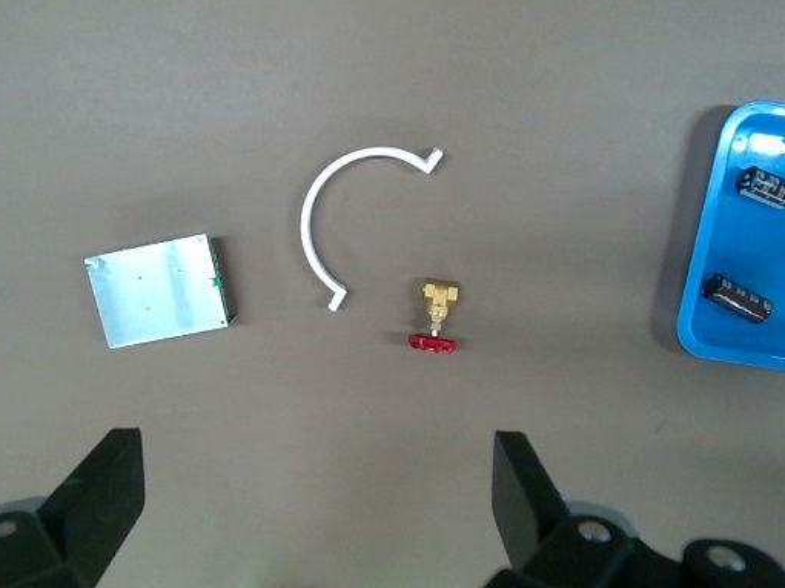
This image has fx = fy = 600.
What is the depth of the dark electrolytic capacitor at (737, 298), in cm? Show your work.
True size ≈ 6.8 cm
Opposite edges: (706, 282), (769, 315)
Apparent size = √((769 − 706)² + (315 − 282)²) = 71 px
Distance = focal length × true size / apparent size = 600 × 6.8 / 71 = 57.5 cm
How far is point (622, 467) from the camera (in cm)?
66.2
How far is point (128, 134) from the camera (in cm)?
62.1
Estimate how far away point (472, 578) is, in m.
0.686
